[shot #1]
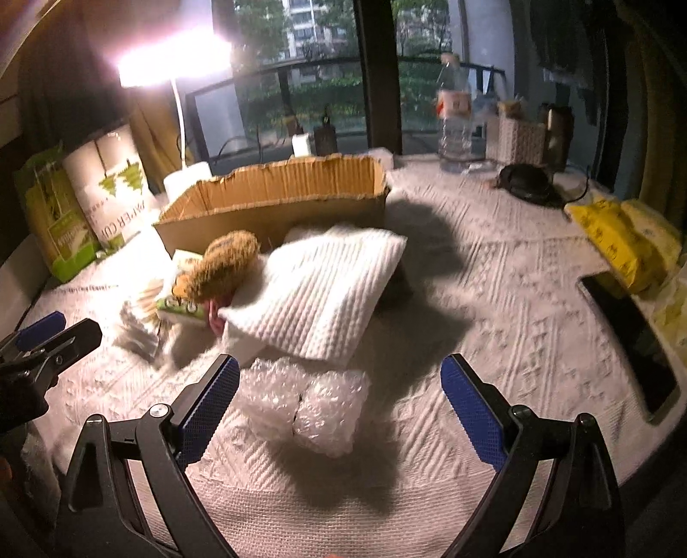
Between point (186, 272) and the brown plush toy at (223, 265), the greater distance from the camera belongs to point (186, 272).
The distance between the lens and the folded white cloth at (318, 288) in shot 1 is 7 inches.
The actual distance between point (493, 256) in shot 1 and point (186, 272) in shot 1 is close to 12 inches.
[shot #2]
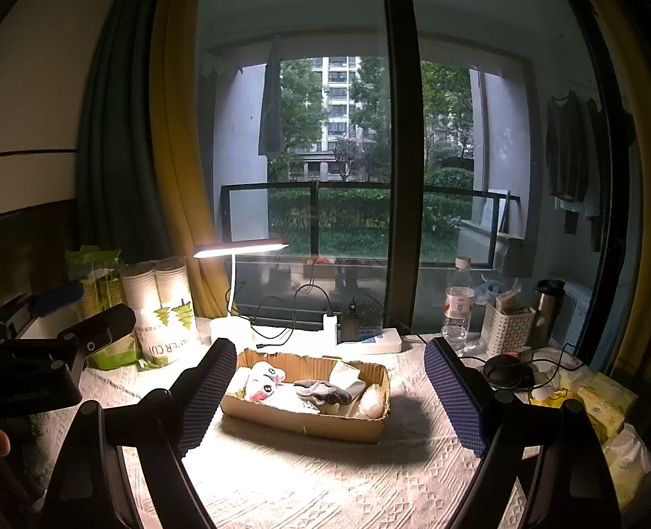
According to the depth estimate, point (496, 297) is 20 inches from the camera.
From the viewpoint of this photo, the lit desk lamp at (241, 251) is 17 inches away.
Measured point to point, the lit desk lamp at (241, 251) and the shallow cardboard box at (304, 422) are 11 inches apart.
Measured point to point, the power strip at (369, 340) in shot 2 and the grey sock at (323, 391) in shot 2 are 10 inches apart.
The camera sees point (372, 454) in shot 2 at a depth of 13 inches.
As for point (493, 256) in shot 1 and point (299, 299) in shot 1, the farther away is point (493, 256) in shot 1.
